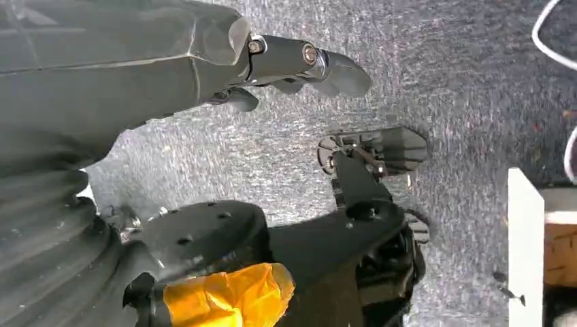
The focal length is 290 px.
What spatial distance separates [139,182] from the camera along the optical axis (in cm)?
112.6

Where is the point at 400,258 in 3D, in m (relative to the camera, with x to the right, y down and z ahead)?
(0.088, 0.075, 0.243)

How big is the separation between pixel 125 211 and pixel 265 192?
748 millimetres

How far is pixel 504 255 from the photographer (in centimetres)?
61.3

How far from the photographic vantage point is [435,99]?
57.1 centimetres

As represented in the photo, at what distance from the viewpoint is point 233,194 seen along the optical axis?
91.7cm

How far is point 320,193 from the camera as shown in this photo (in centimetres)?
76.8

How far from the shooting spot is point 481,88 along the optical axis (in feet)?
1.742

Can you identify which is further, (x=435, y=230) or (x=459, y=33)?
(x=435, y=230)

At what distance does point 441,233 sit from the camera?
0.657 metres

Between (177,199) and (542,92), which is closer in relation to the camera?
(542,92)

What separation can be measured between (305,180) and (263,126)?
18.0 cm

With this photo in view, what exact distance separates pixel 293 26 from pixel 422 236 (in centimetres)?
55.7

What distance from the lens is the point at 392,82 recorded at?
0.598 meters

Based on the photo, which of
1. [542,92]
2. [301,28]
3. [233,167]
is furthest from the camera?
[233,167]

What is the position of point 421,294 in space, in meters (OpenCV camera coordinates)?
(0.321, 0.320, 0.740)

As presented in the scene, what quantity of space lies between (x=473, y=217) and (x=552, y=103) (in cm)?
25.3

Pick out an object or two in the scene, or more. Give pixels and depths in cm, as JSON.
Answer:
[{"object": "carpet", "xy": [449, 82], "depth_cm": 55.1}]
